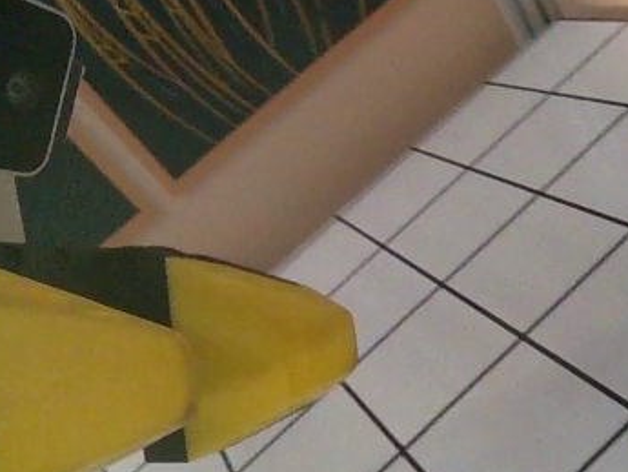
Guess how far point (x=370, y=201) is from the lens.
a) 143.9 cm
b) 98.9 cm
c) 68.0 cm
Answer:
c) 68.0 cm
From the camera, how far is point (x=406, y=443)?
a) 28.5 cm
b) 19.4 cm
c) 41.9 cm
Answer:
c) 41.9 cm
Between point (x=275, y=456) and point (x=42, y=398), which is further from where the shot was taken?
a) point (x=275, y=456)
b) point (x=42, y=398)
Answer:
a) point (x=275, y=456)
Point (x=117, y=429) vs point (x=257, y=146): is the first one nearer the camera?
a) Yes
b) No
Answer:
a) Yes
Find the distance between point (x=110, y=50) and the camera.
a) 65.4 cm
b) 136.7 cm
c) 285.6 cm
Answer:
a) 65.4 cm
